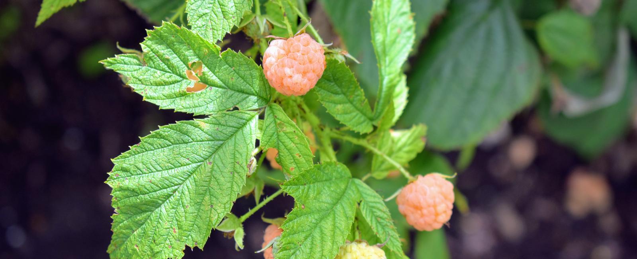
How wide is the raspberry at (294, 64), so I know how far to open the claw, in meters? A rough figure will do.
about 0.02 m
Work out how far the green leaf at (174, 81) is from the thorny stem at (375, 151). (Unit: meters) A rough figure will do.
about 0.07 m
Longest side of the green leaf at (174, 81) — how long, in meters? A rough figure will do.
about 0.05 m
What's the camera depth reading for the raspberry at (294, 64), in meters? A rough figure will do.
about 0.19 m
